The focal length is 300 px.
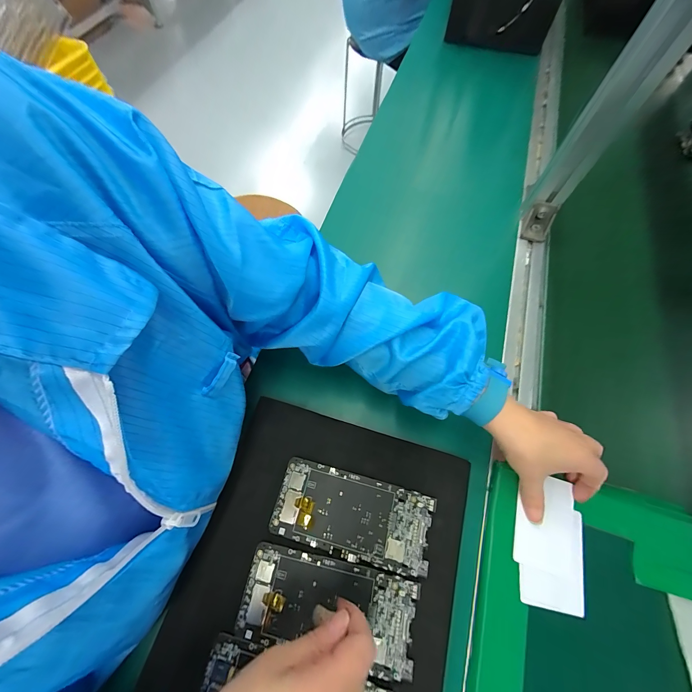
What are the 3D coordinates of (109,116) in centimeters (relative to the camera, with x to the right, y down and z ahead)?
(-13.5, -13.1, 16.9)

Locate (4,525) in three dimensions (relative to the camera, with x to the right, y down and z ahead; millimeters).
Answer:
(-172, 90, 149)

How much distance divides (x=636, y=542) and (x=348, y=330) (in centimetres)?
34.6

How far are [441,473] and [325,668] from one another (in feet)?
0.61

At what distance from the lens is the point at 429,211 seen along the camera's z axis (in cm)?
133.7

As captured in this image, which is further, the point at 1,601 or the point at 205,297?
the point at 205,297

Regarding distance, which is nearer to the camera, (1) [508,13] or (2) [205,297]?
(2) [205,297]

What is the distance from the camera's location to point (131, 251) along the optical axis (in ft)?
0.57

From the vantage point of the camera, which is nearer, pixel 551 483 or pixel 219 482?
pixel 219 482

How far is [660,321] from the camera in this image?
687 millimetres

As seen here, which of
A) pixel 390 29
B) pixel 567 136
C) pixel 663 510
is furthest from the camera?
pixel 390 29

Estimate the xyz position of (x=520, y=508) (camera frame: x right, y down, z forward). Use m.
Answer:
(0.174, 0.163, 0.296)

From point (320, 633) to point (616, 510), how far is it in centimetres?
30.8

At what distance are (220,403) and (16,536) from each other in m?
0.13

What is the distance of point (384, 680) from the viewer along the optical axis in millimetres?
250

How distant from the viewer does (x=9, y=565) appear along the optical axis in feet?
0.50

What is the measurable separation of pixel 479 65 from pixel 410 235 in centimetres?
74.1

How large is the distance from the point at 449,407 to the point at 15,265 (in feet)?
0.98

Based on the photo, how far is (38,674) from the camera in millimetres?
164

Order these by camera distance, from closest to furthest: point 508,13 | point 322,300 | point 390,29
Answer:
point 322,300 < point 508,13 < point 390,29

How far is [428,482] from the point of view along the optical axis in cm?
31.1

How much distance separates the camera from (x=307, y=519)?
29.6 centimetres

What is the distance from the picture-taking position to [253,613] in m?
0.27
